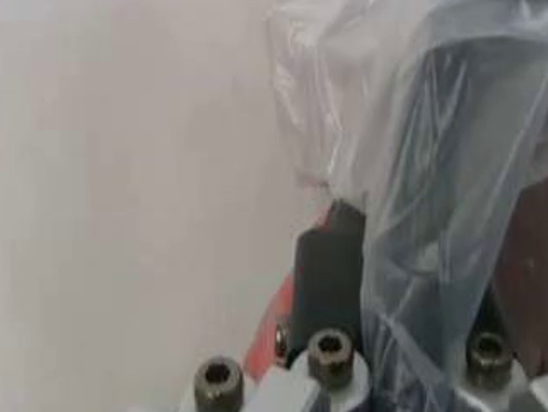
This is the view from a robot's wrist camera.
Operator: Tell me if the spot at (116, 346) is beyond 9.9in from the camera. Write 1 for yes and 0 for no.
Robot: 1
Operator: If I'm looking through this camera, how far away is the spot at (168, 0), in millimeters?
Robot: 411mm.
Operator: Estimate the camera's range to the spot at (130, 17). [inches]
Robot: 16.2in.
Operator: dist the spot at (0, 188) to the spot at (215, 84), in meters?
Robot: 0.175m.
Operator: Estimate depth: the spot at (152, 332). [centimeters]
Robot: 51.4cm.
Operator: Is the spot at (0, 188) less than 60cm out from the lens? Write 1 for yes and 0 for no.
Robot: 1
